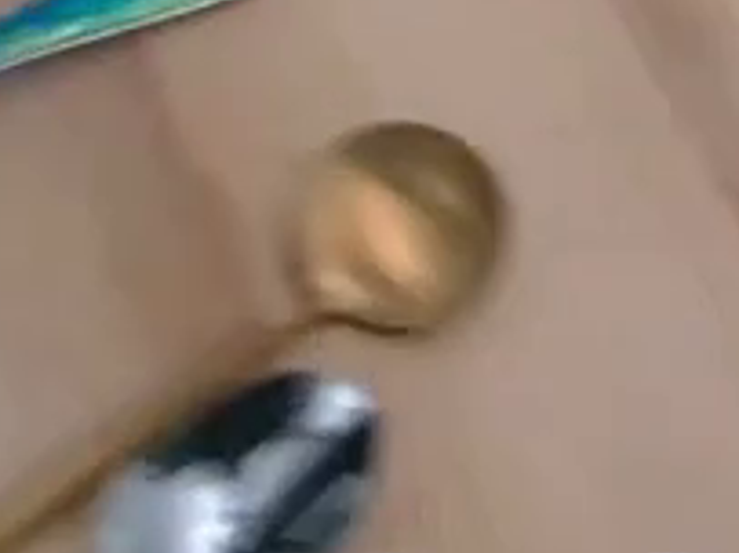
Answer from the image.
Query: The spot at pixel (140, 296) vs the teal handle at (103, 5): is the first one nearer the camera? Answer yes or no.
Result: Yes.
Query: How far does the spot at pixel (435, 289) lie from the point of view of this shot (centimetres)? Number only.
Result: 22.2
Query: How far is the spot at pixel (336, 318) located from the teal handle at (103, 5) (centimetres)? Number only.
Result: 8.5
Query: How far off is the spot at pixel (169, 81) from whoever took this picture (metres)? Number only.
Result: 0.251
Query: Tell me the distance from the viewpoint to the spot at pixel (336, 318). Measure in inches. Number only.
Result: 8.7
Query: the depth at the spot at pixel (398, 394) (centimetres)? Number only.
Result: 21.8
